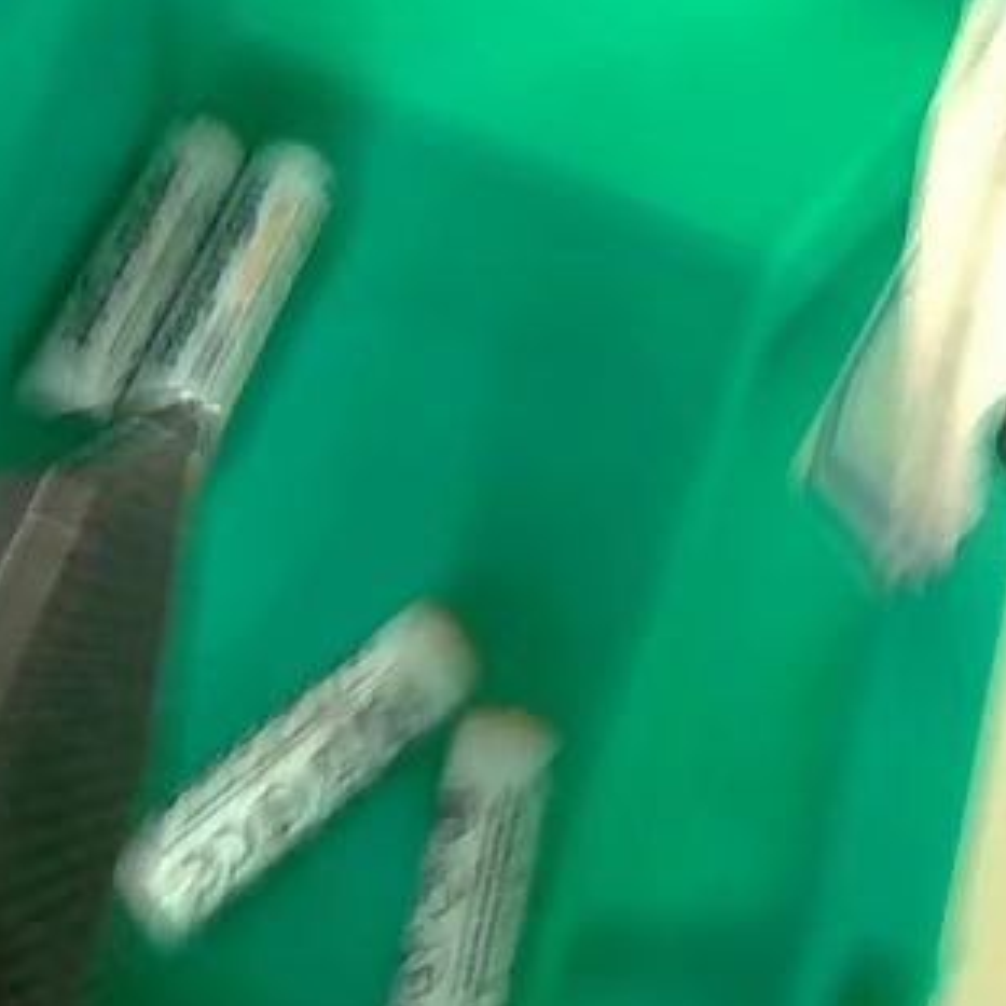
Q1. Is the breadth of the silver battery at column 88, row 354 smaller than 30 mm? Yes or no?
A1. yes

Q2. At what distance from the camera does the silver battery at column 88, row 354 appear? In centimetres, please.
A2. Around 17.3 cm.

